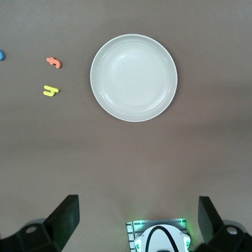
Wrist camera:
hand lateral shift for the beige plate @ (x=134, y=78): 0.032 metres to the left.
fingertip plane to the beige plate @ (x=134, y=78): 0.337 metres.
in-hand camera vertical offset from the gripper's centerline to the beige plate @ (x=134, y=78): 0.137 metres up.
